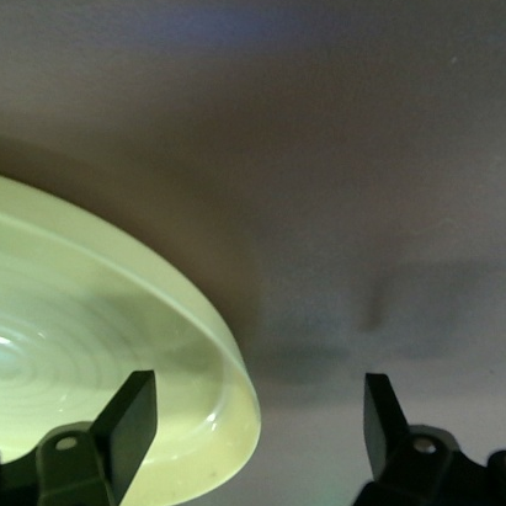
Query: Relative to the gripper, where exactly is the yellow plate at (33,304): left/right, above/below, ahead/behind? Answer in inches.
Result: left 2.5 / up 1.5 / back 0.9
